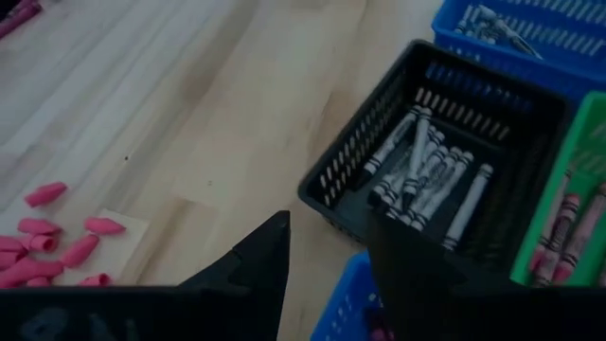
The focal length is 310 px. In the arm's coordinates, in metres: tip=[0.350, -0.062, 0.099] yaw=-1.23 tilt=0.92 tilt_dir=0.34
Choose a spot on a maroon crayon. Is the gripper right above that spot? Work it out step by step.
Maroon crayon: pixel (569, 268)
Going straight down, the gripper lands at: (322, 289)
Error right in the picture ≈ 0.152 m
Error up in the picture ≈ 0.009 m
Picture right, in the arm's axes = (cos(yaw), sin(yaw)) = (cos(-1.23), sin(-1.23)) = (0.334, -0.942)
Picture up, in the arm's axes = (-sin(yaw), cos(yaw)) = (0.942, 0.334)
Move = error right × picture right + error up × picture up = 0.152 × (0.334, -0.942) + 0.009 × (0.942, 0.334) = (0.059, -0.140) m
New position = tip + move = (0.350, -0.062) + (0.059, -0.140) = (0.409, -0.202) m
Length of the move = √(0.059² + (-0.140)²) = 0.152 m
Lined up (within 0.02 m)? 0.152 ≥ 0.02, so no
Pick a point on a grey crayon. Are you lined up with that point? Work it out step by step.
Grey crayon: pixel (478, 185)
Going straight down, the gripper lands at: (322, 289)
Error right in the picture ≈ 0.112 m
Error up in the picture ≈ 0.067 m
Picture right, in the arm's axes = (cos(yaw), sin(yaw)) = (cos(-1.23), sin(-1.23)) = (0.334, -0.942)
Picture up, in the arm's axes = (-sin(yaw), cos(yaw)) = (0.942, 0.334)
Move = error right × picture right + error up × picture up = 0.112 × (0.334, -0.942) + 0.067 × (0.942, 0.334) = (0.101, -0.083) m
New position = tip + move = (0.350, -0.062) + (0.101, -0.083) = (0.451, -0.145) m
Length of the move = √(0.101² + (-0.083)²) = 0.131 m
Lined up (within 0.02 m)? 0.131 ≥ 0.02, so no
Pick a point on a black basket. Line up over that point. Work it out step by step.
Black basket: pixel (502, 118)
Going straight down, the gripper lands at: (322, 289)
Error right in the picture ≈ 0.135 m
Error up in the picture ≈ 0.112 m
Picture right, in the arm's axes = (cos(yaw), sin(yaw)) = (cos(-1.23), sin(-1.23)) = (0.334, -0.942)
Picture up, in the arm's axes = (-sin(yaw), cos(yaw)) = (0.942, 0.334)
Move = error right × picture right + error up × picture up = 0.135 × (0.334, -0.942) + 0.112 × (0.942, 0.334) = (0.151, -0.090) m
New position = tip + move = (0.350, -0.062) + (0.151, -0.090) = (0.501, -0.152) m
Length of the move = √(0.151² + (-0.090)²) = 0.176 m
Lined up before the move (within 0.02 m)? 0.176 ≥ 0.02, so no
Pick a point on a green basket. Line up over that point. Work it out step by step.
Green basket: pixel (583, 146)
Going straight down, the gripper lands at: (322, 289)
Error right in the picture ≈ 0.184 m
Error up in the picture ≈ 0.088 m
Picture right, in the arm's axes = (cos(yaw), sin(yaw)) = (cos(-1.23), sin(-1.23)) = (0.334, -0.942)
Picture up, in the arm's axes = (-sin(yaw), cos(yaw)) = (0.942, 0.334)
Move = error right × picture right + error up × picture up = 0.184 × (0.334, -0.942) + 0.088 × (0.942, 0.334) = (0.144, -0.144) m
New position = tip + move = (0.350, -0.062) + (0.144, -0.144) = (0.494, -0.206) m
Length of the move = √(0.144² + (-0.144)²) = 0.204 m
Lined up before the move (within 0.02 m)? 0.204 ≥ 0.02, so no
